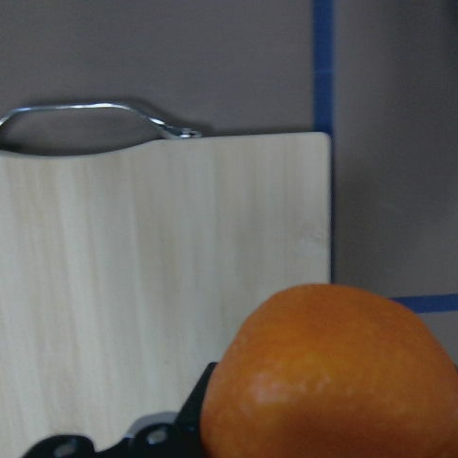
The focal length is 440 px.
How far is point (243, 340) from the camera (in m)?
0.13
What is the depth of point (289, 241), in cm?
21.9
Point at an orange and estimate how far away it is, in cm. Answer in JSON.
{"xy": [333, 371], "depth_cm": 11.0}
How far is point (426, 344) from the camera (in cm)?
12.3
